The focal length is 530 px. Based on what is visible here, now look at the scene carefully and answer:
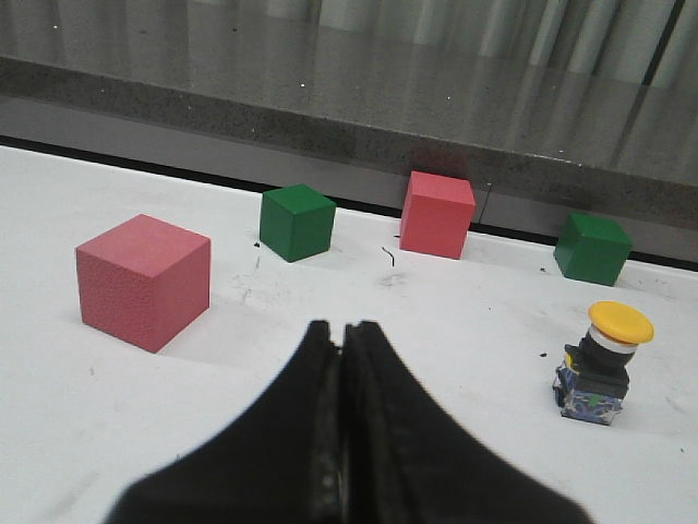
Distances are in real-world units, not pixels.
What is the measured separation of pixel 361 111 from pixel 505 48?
26.02 inches

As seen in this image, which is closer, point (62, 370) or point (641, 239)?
point (62, 370)

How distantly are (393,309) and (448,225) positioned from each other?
11.3 cm

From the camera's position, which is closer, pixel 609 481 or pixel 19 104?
pixel 609 481

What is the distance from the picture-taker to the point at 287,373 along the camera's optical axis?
95 millimetres

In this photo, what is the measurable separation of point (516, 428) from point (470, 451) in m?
0.298

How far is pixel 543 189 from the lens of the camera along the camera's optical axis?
0.549 meters

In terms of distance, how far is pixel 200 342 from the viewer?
361 millimetres

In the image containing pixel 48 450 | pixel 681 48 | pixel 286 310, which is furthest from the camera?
pixel 681 48

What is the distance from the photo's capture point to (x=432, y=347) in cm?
39.5

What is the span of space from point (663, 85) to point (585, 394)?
0.984 metres

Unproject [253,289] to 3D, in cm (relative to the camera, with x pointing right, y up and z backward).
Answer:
(-7.6, -4.1, -42.2)

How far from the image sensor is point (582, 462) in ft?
1.061

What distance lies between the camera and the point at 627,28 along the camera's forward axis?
3.446 feet

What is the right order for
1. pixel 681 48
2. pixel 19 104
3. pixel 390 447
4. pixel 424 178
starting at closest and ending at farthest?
pixel 390 447 < pixel 424 178 < pixel 19 104 < pixel 681 48

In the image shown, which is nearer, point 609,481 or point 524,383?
point 609,481

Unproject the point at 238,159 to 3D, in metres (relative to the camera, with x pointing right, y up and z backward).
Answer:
(-0.119, 0.083, -0.571)

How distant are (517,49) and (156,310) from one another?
3.289ft

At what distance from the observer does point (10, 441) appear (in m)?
0.274

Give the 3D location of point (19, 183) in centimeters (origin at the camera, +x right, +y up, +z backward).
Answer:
(-31.4, 5.1, -51.2)

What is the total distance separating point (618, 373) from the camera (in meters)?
0.340

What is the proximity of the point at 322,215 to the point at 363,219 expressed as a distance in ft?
0.338

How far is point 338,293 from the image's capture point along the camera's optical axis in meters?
0.437
